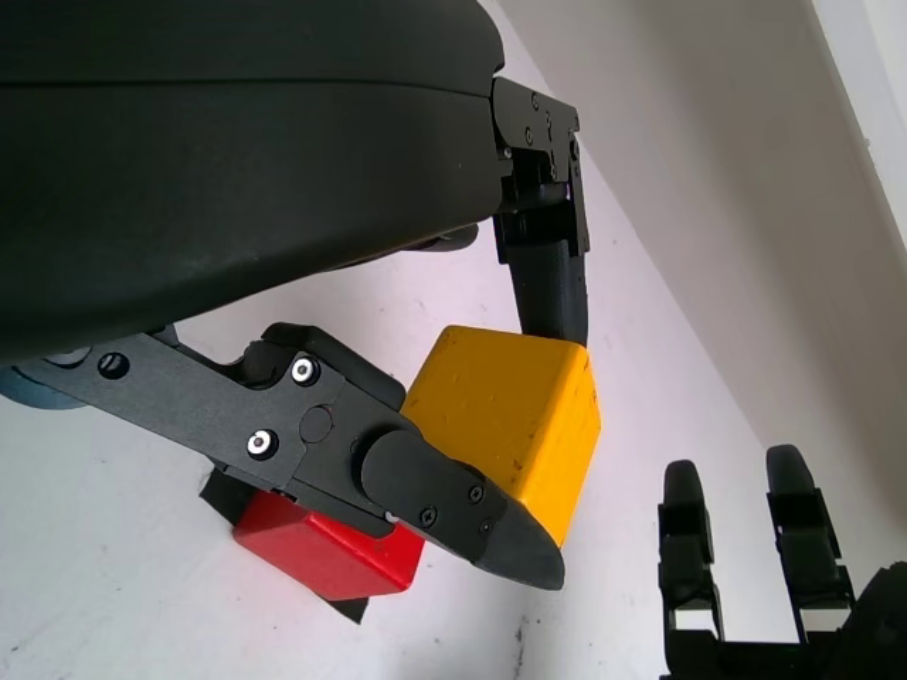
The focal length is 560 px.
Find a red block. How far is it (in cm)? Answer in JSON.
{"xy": [326, 548], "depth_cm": 17.3}
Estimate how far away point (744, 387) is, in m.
0.667
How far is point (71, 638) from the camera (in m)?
0.151
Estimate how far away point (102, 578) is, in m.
0.160
